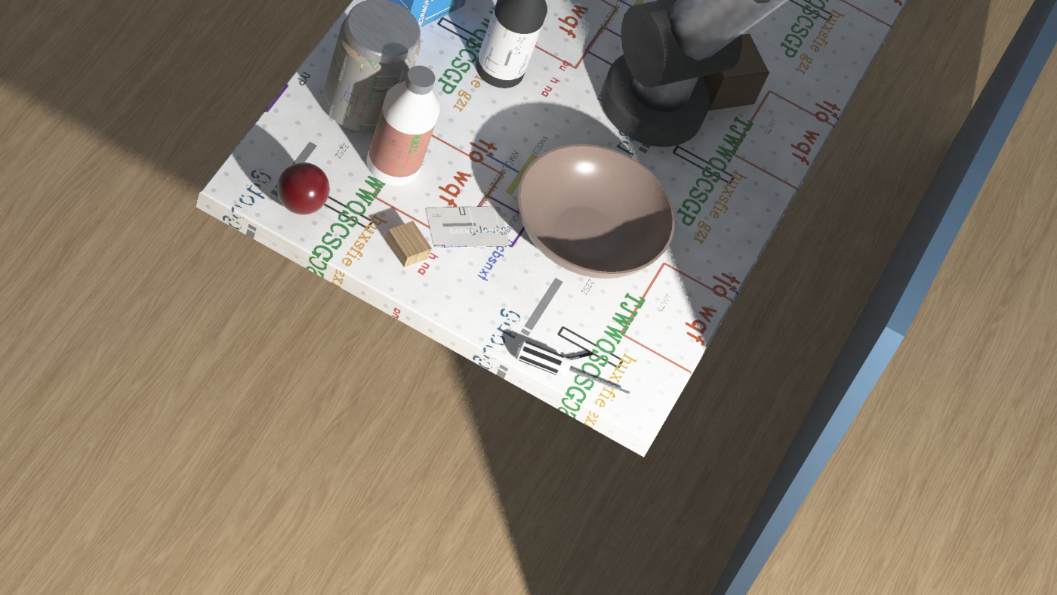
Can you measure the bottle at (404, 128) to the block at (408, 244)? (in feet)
Approx. 0.4 feet
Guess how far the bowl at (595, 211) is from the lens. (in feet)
Approx. 9.9 feet
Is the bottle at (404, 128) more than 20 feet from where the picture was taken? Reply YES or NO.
NO
